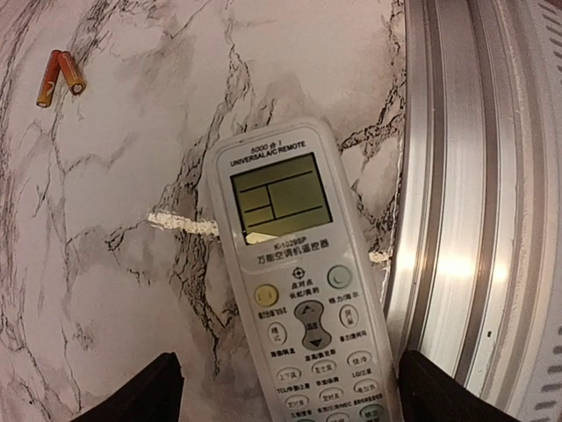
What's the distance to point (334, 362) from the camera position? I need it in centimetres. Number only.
10.6
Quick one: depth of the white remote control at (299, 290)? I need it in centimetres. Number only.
11.0
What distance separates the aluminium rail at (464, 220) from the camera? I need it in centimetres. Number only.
11.3
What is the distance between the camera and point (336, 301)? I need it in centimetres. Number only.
10.8
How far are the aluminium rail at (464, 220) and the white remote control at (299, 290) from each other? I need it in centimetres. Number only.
7.7
